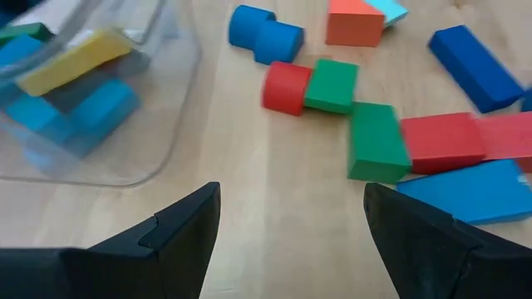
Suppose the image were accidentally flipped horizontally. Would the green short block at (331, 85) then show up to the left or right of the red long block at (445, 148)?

right

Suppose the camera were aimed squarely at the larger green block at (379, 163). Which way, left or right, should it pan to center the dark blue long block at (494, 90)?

right

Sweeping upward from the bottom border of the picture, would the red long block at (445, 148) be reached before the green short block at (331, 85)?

yes

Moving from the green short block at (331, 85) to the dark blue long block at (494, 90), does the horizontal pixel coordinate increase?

yes

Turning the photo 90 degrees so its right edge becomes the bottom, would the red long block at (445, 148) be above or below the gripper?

below

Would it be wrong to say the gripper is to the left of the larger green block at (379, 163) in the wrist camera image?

no

